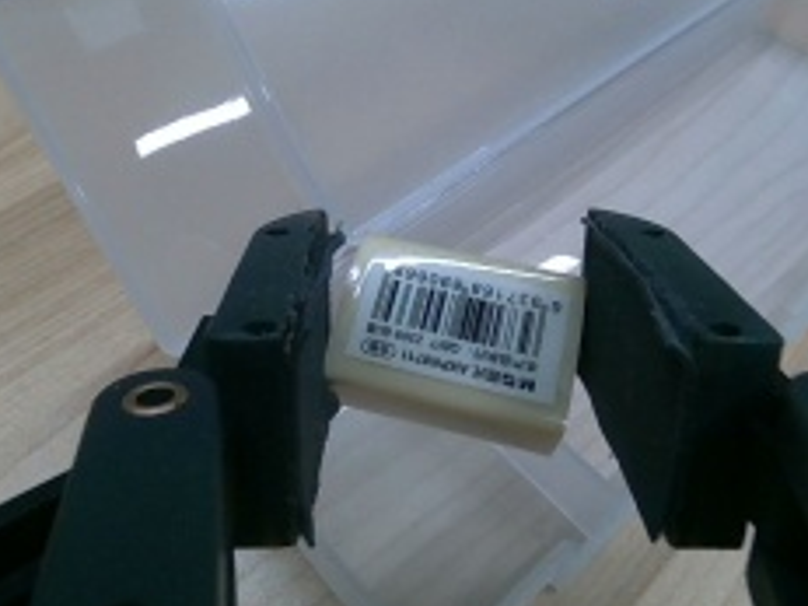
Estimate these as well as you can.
Do you think the white barcode label is too wide for the gripper fingers if they open to 3 cm? Format: JSON
Answer: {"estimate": false}
Thinking about the box @ (487, 43), would the white barcode label need to go farther away from the camera or closer to the camera to end up in the same spot? Format: JSON
Answer: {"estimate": "farther"}
